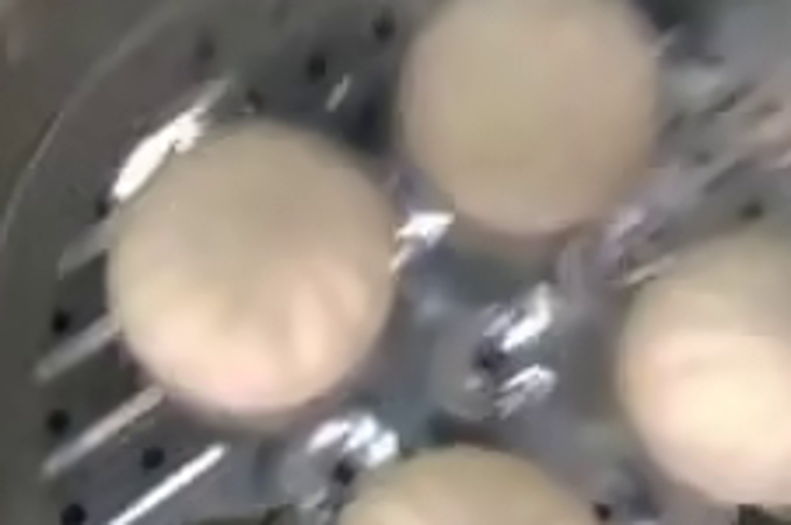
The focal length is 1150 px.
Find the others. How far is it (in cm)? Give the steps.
Pixel: (533, 99)
Edges: (400, 99), (659, 99)
Size in the image = 659 - 400 = 259 px
True size ≈ 7.2 cm
Distance = focal length × true size / size in the image = 1150 × 7.2 / 259 = 32.0 cm
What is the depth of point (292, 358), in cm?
28.1
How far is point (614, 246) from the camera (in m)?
0.339
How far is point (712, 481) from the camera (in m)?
0.296
